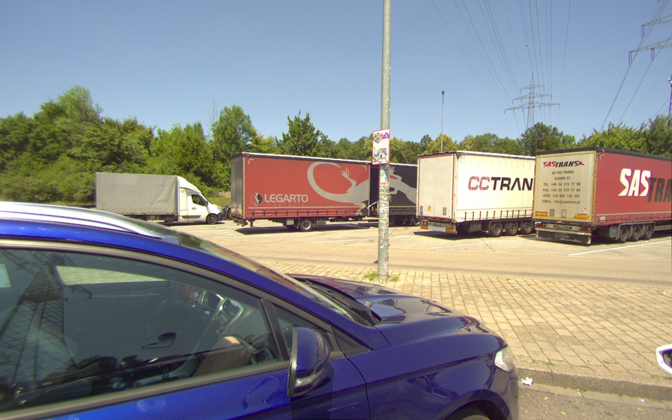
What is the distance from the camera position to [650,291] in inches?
232

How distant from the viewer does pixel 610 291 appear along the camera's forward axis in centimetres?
576

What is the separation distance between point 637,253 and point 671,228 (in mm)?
11867

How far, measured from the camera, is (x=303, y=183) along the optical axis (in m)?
19.0

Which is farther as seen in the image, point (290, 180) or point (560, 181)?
point (290, 180)

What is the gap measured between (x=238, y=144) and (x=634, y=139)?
140 feet

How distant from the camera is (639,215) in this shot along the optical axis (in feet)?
54.8

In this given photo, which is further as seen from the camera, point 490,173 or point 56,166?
point 56,166

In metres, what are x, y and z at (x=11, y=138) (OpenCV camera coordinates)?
(-35.08, -7.64, 36.92)

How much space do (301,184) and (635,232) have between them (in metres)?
16.8

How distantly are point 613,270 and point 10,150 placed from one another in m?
51.3

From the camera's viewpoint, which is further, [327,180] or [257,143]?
[257,143]

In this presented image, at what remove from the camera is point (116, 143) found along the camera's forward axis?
120 ft

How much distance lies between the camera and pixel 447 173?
16047 mm

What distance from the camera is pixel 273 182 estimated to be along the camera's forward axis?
1810 cm

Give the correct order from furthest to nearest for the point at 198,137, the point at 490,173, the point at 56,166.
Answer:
the point at 198,137 → the point at 56,166 → the point at 490,173

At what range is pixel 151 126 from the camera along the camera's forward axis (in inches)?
1813

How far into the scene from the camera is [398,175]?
2231 cm

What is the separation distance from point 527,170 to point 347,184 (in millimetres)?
9858

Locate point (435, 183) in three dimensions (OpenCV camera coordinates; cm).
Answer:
(469, -134, 1672)

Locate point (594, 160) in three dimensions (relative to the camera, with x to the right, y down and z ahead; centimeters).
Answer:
(1062, -206, 1427)

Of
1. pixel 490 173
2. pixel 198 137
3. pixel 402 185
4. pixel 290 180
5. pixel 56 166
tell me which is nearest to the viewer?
pixel 490 173

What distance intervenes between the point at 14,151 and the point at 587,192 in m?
51.6
